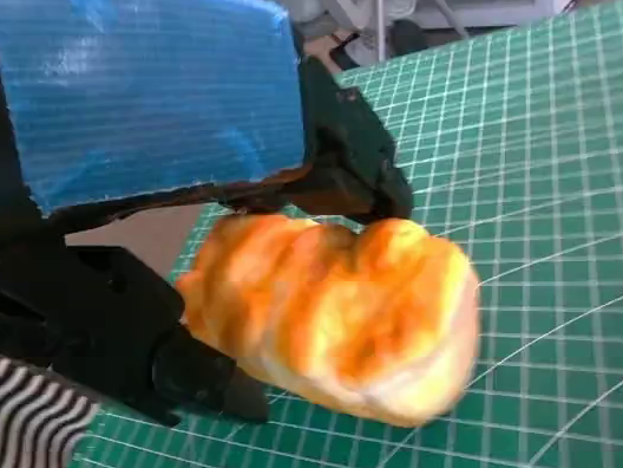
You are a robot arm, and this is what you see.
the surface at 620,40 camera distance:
22cm.
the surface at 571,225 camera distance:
17cm.
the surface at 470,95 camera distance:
24cm.
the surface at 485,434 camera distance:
14cm.
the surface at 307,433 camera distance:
16cm.
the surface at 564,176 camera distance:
18cm.
